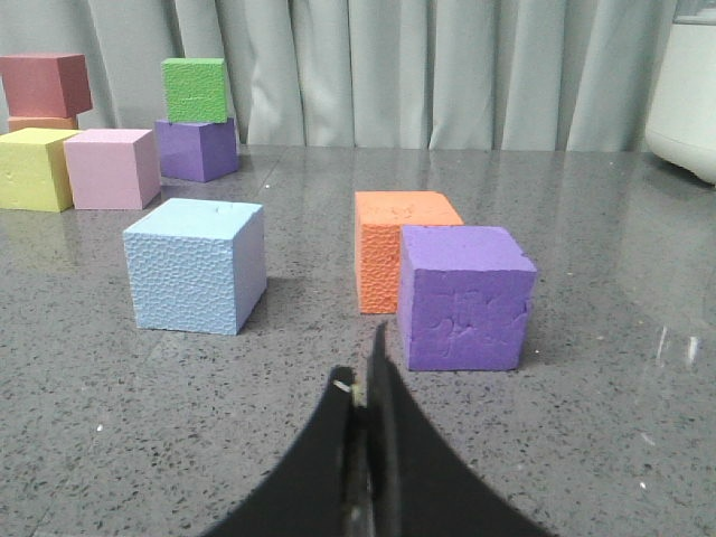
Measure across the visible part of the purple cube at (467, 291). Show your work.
Real span: about 7.9 cm
Opposite edges: (467, 226), (467, 369)
Span in the image = 369 - 226 = 143 px
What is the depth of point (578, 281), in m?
0.384
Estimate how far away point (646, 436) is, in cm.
24.3
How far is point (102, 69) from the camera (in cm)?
75.0
